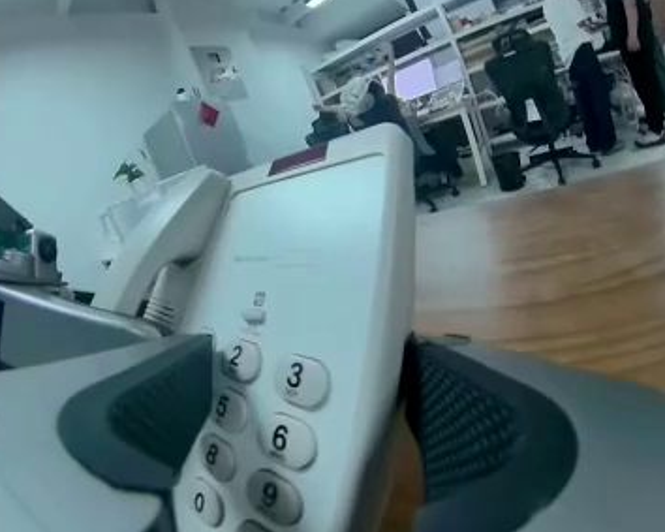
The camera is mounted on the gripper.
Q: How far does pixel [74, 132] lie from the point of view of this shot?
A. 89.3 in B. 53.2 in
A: B
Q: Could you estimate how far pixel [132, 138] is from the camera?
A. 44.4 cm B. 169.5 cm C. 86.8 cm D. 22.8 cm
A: B
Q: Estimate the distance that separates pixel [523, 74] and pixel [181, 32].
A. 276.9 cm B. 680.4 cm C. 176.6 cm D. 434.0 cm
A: A
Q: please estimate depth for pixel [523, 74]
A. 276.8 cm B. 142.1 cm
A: B
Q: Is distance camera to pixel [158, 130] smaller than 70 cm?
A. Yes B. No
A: B
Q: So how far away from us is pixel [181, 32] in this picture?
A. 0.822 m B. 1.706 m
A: B
